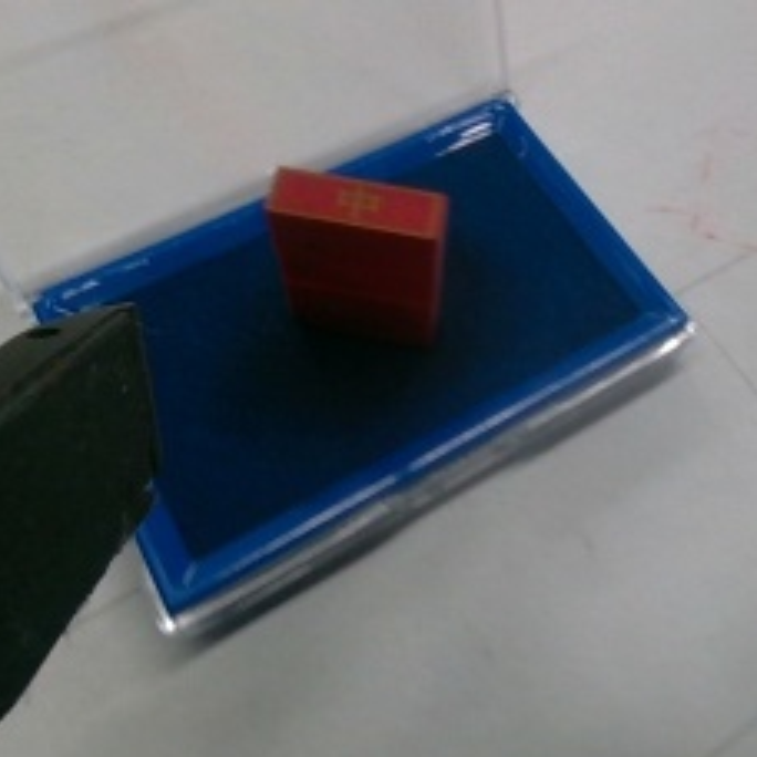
Width-wise, the red block at pixel [356, 253] comes in at 1.4 inches.
